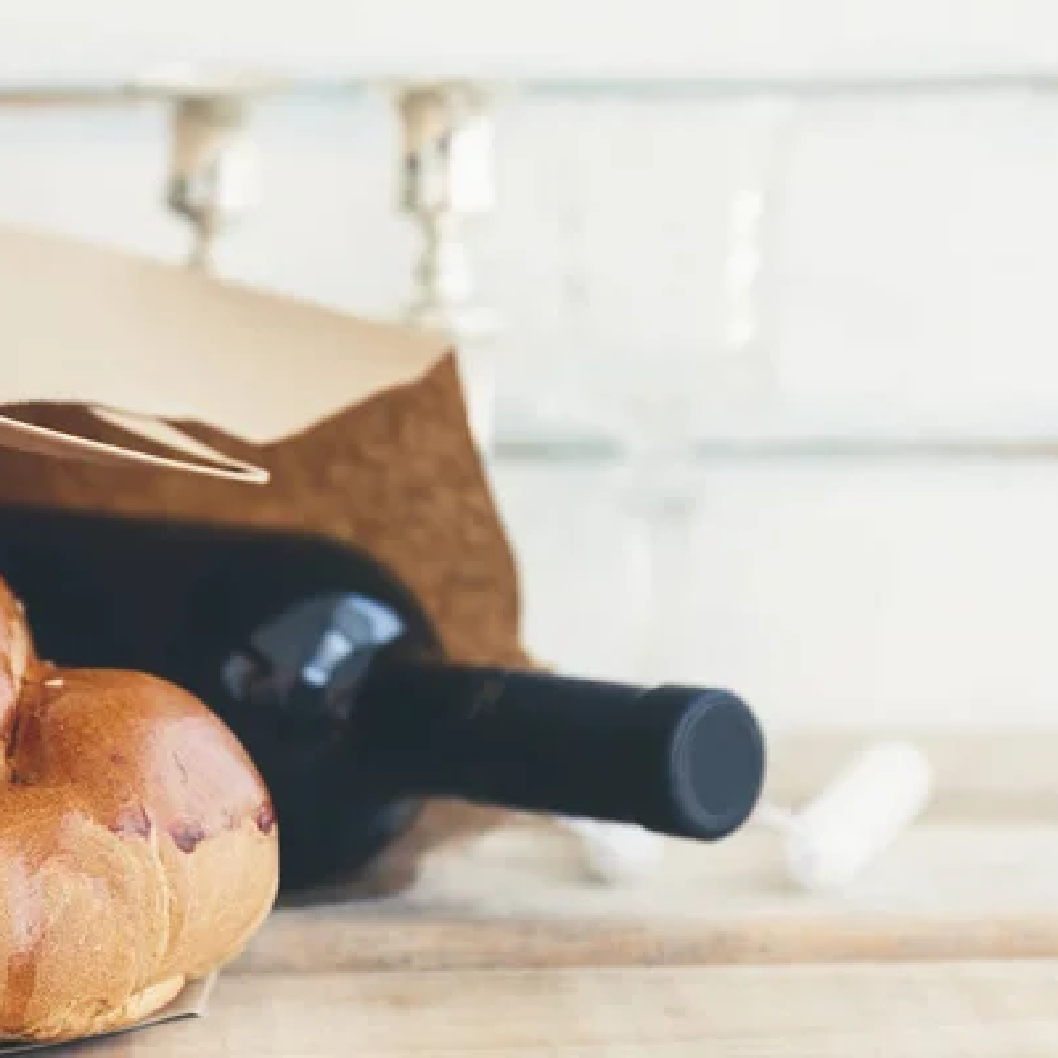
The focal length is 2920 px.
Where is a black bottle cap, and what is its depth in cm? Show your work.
Location: (702, 760)
Edges: (694, 689), (712, 839)
Span in the image = sqrt((712 - 694)^2 + (839 - 689)^2) = 151 px
Real span: about 2.8 cm
Distance = focal length * real span / span in the image = 2920 * 2.8 / 151 = 54.1 cm
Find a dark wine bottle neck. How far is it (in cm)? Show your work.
Location: (564, 741)
Edges: (353, 715), (760, 773)
Span in the image = sqrt((760 - 353)^2 + (773 - 715)^2) = 411 px
Real span: about 7.8 cm
Distance = focal length * real span / span in the image = 2920 * 7.8 / 411 = 55.4 cm
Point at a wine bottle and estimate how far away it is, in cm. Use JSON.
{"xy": [353, 678], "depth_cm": 58.4}
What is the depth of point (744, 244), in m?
0.718
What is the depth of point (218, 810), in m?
0.517
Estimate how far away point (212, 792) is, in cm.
51.8
